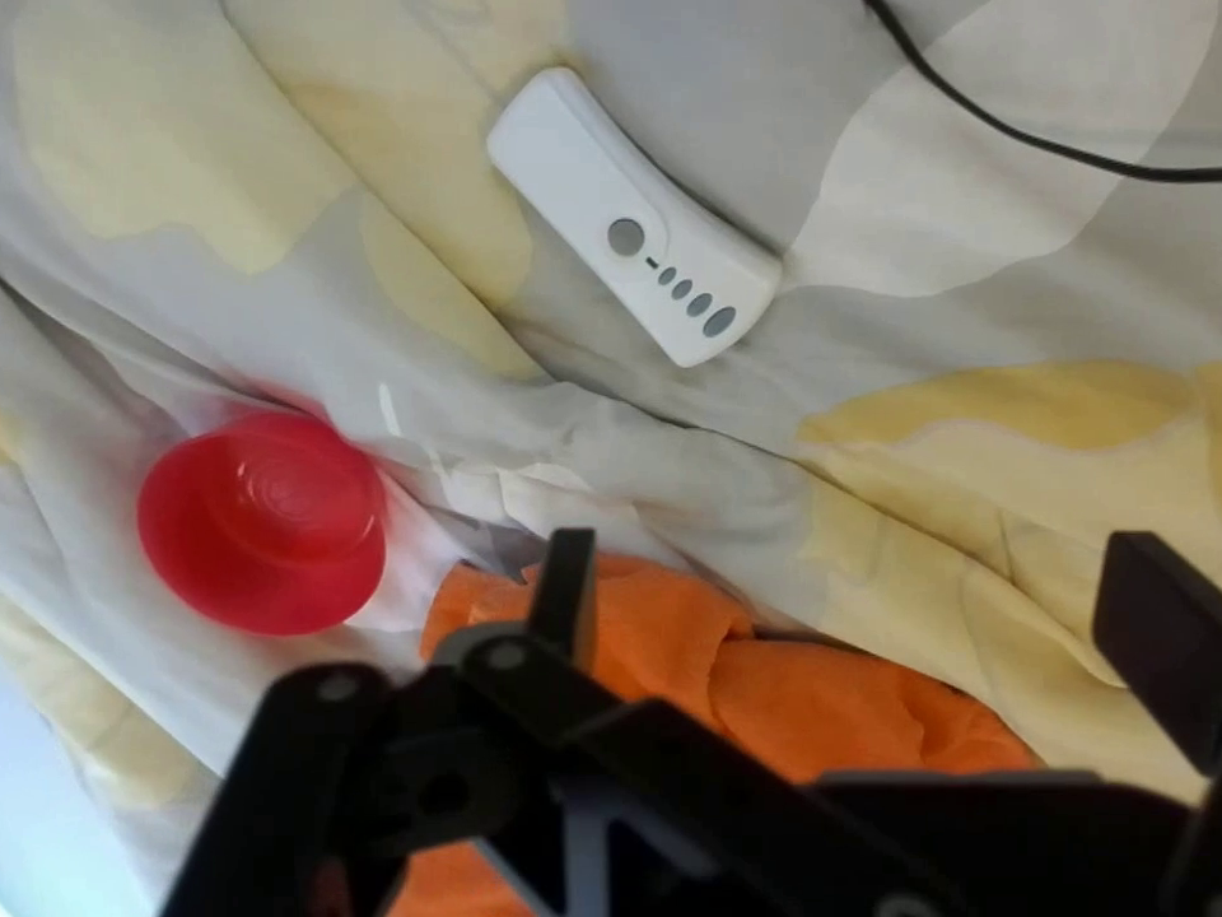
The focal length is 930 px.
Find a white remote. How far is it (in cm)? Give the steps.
Position in the image: (637, 215)
Endpoints: (505, 109), (747, 331)
Size in pixels = √((747 - 505)² + (331 - 109)²) = 328 px
True size ≈ 13.0 cm
Distance from the camera = focal length × true size / size in pixels = 930 × 13.0 / 328 = 36.9 cm
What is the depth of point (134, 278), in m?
0.408
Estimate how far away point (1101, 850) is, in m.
0.086
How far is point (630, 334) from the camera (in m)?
0.415
